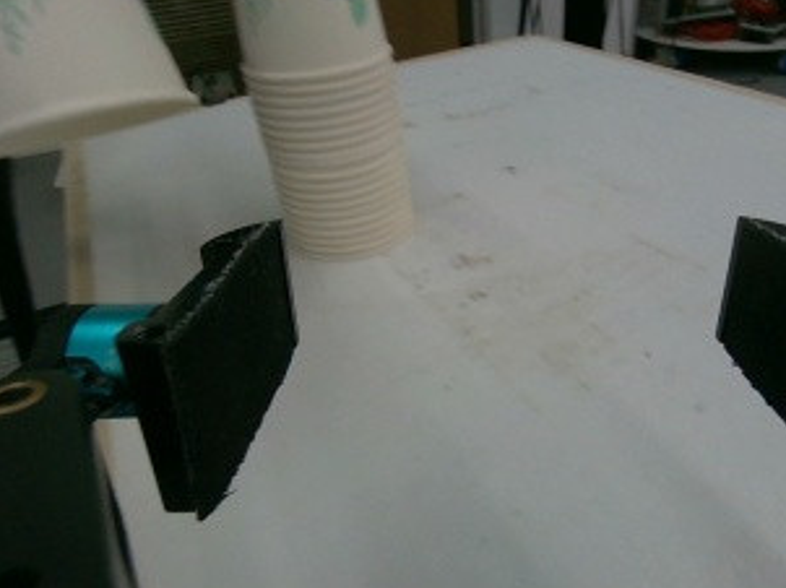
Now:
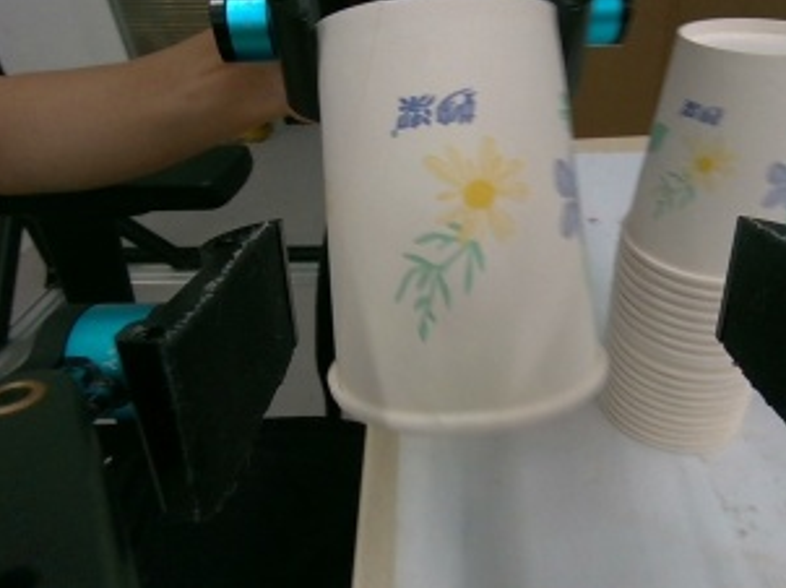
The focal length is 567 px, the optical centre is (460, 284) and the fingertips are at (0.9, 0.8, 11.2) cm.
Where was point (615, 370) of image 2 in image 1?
[285, 202]
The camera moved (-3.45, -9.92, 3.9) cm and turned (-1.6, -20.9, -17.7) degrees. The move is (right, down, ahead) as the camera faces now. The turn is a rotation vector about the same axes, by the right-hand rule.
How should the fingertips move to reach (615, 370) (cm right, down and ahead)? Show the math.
Same point in image 1: (285, 202)
Lens distortion: small
Corrected for the turn = (285, 202) rotated by (1.6, 20.9, 17.7) degrees = (528, 172)
Shift in y = 172 - 370 = -198 px
Pixels from centre = 172 - 284 = -112 px
Depth = (focal length * move down - pixels from centre * move ahead) / shift = (567 * (-9.92) - (-112) * 3.9) / (-198) = (-5624.64 - (-436.8)) / (-198) = -5187.84 / (-198) = 26.2 cm
Right of the camera = (x - centre x) * depth / focal length = (615 - 460) * 26.2 / 567 = 7.2 cm
Down from the camera = (y - centre y) * depth / focal length = (370 - 284) * 26.2 / 567 = 4.0 cm
From the fingertips = (right, down, depth) - fingertips = (7.2, 4.0, 26.2) - (0.9, 0.8, 11.2) = (6.3, 3.2, 15.0) cm
Between the fingers? no
